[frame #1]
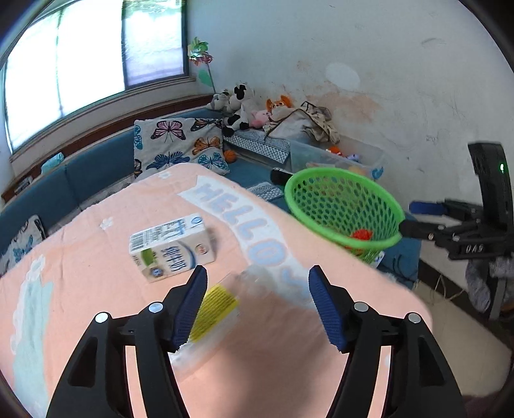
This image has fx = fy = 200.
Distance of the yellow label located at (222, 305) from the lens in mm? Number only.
174

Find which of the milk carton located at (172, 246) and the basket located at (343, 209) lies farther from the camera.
basket

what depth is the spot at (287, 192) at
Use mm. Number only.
381

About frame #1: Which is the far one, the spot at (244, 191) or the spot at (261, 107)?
spot at (261, 107)

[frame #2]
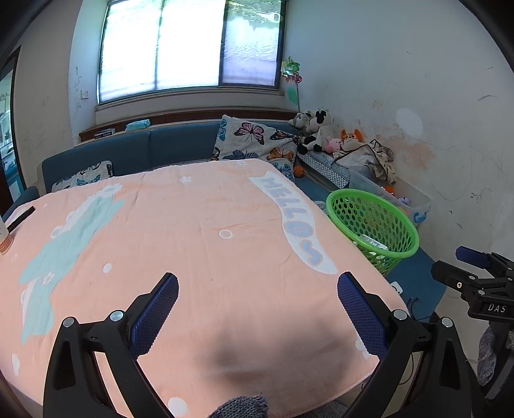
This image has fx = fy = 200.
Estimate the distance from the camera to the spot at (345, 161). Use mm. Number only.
1098

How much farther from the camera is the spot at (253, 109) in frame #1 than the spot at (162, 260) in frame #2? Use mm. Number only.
877

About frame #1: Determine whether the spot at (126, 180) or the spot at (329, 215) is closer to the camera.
spot at (329, 215)

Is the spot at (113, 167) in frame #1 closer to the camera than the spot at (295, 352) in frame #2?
No.

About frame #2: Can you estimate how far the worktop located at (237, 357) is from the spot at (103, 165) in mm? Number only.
1449

